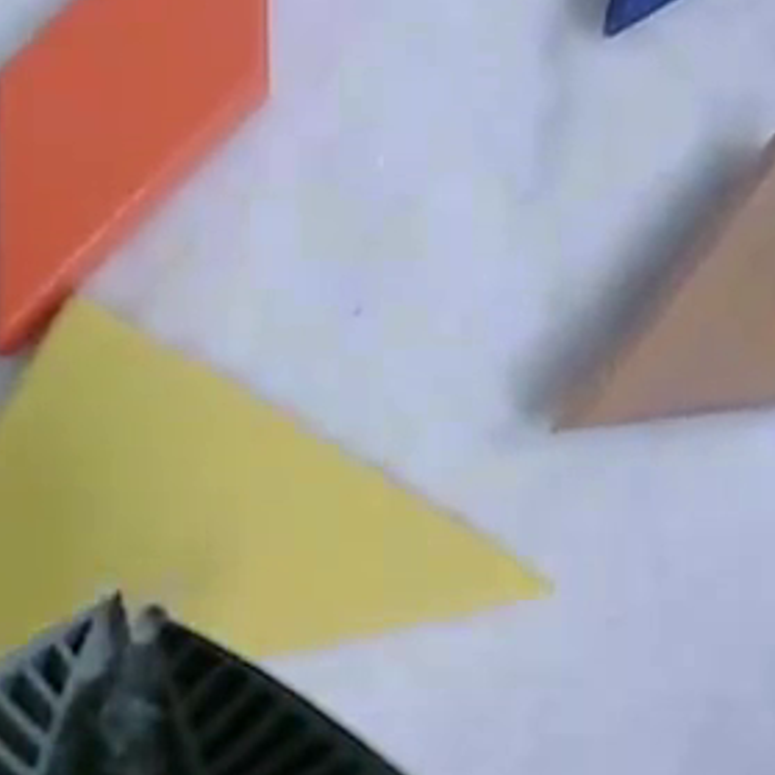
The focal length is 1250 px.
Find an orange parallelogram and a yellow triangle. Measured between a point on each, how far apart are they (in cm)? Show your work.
Orange parallelogram: at (140, 73), depth: about 15.2 cm
Yellow triangle: at (151, 531), depth: about 14.7 cm
Gap in the image plane: about 5.5 cm
Depth gap = 15.2 - 14.7 = 0.5 cm
Distance = sqrt(gap in the image plane^2 + depth gap^2) = sqrt(5.5^2 + 0.5^2) = 5.5 cm
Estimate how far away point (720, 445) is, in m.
0.154
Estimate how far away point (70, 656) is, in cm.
11.6
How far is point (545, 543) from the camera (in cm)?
15.4
